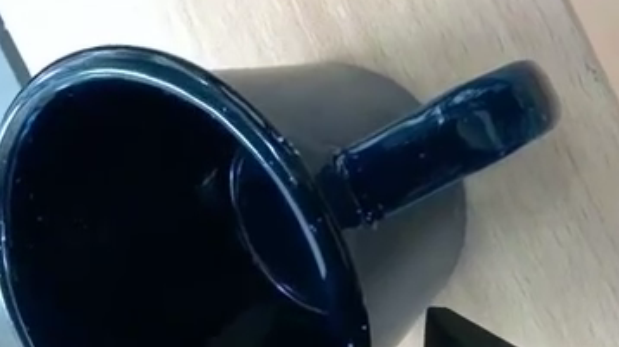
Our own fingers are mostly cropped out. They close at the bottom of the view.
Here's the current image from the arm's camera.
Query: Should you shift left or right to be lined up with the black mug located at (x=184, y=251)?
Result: Left!
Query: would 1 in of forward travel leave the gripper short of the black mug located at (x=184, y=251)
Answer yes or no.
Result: yes
